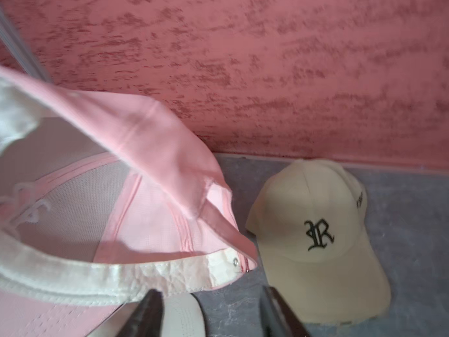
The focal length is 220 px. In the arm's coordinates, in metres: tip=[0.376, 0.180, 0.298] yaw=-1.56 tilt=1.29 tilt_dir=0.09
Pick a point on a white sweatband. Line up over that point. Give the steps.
White sweatband: at (61, 275)
Spot straight below the gripper: below the picture
Offset right in the picture ≈ -0.125 m
Offset up in the picture ≈ 0.036 m
Picture right, in the arm's axes = (cos(yaw), sin(yaw)) = (cos(-1.56), sin(-1.56)) = (0.011, -1.000)
Picture up, in the arm's axes = (-sin(yaw), cos(yaw)) = (1.000, 0.011)
Move = offset right * picture right + offset up * picture up = -0.125 * (0.011, -1.000) + 0.036 * (1.000, 0.011) = (0.035, 0.125) m
Goal = tip + move = (0.376, 0.180) + (0.035, 0.125) = (0.411, 0.305) m
Distance to move = sqrt(0.035^2 + 0.125^2) = 0.130 m
Lined up before moving (within 0.02 m)? 0.130 >= 0.02, so no
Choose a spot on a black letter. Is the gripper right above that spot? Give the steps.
Black letter: at (312, 228)
Spot straight below the gripper: below the picture
Offset right in the picture ≈ 0.103 m
Offset up in the picture ≈ 0.155 m
Picture right, in the arm's axes = (cos(yaw), sin(yaw)) = (cos(-1.56), sin(-1.56)) = (0.011, -1.000)
Picture up, in the arm's axes = (-sin(yaw), cos(yaw)) = (1.000, 0.011)
Move = offset right * picture right + offset up * picture up = 0.103 * (0.011, -1.000) + 0.155 * (1.000, 0.011) = (0.156, -0.101) m
Goal = tip + move = (0.376, 0.180) + (0.156, -0.101) = (0.532, 0.079) m
Distance to move = sqrt(0.156^2 + (-0.101)^2) = 0.186 m
Lined up (within 0.02 m)? 0.186 >= 0.02, so no
